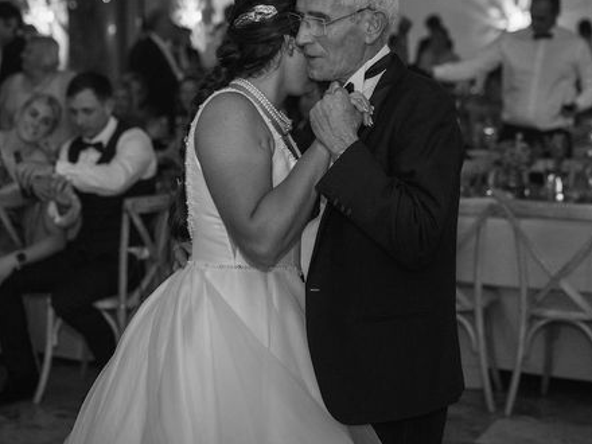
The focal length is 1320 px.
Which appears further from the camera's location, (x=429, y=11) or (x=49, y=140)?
(x=429, y=11)

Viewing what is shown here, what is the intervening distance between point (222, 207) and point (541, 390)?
321cm

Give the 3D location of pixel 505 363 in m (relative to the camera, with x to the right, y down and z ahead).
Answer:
(0.87, 0.59, 5.46)

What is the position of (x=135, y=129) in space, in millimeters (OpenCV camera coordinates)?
(-659, -378, 5400)

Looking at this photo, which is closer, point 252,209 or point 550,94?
point 252,209

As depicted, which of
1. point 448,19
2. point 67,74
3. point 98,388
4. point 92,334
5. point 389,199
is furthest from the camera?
point 448,19

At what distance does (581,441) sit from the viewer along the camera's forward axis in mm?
4619

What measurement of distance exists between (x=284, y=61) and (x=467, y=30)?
52.7ft

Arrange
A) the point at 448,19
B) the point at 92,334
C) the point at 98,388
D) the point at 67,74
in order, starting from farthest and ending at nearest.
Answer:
the point at 448,19, the point at 67,74, the point at 92,334, the point at 98,388

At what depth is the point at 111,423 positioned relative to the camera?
2.48 metres

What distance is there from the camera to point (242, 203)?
94.7 inches

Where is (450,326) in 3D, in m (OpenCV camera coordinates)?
(0.28, 0.19, 2.43)

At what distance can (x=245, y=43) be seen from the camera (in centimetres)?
252

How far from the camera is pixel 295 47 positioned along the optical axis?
2516mm

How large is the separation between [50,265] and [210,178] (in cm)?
304

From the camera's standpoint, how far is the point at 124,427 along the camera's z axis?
2464 millimetres

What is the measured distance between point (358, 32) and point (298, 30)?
0.70 ft

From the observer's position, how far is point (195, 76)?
25.9 feet

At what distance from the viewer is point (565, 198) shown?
18.1ft

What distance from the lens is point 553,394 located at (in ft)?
17.5

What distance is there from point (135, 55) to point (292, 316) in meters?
8.05

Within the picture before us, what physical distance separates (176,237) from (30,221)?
3.00 m
